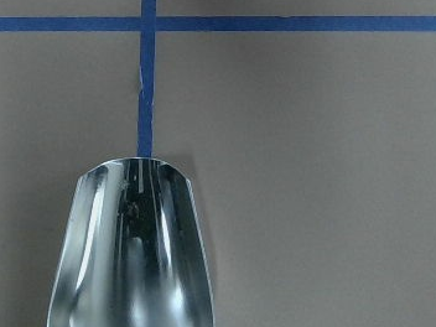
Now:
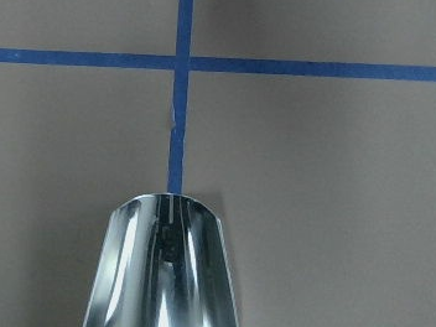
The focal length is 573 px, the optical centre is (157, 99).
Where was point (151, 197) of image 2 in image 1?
[120, 162]
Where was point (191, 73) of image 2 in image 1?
[158, 34]
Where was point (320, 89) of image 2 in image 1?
[290, 45]
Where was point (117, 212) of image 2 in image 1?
[84, 178]
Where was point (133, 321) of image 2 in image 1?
[104, 287]
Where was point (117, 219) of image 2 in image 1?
[84, 185]
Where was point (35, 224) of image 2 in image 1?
[3, 196]
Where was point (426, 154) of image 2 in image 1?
[402, 106]
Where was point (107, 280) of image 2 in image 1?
[76, 247]
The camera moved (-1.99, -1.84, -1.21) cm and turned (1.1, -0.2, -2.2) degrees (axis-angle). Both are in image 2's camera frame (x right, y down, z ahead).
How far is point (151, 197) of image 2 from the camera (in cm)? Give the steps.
In image 1: (120, 162)
Lens distortion: small
Without the rotation = (120, 162) rotated by (-1.1, 0.2, 2.2) degrees = (119, 172)
Shift in x = 119 - 151 = -32 px
Pixels from centre = 119 - 157 = -38 px
Depth = (focal length * move right - pixels from centre * move ahead) / shift = (573 * (-1.99) - (-38) * (-1.21)) / (-32) = (-1140.27 - 45.98) / (-32) = -1186.25 / (-32) = 37.1 cm
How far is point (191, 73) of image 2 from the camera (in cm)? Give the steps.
In image 1: (158, 34)
Lens distortion: small
Without the rotation = (158, 34) rotated by (-1.1, 0.2, 2.2) degrees = (162, 45)
Shift in x = 162 - 191 = -29 px
Pixels from centre = 162 - 157 = 5 px
Depth = (focal length * move right - pixels from centre * move ahead) / shift = (573 * (-1.99) - 5 * (-1.21)) / (-29) = (-1140.27 - (-6.05)) / (-29) = -1134.22 / (-29) = 39.1 cm
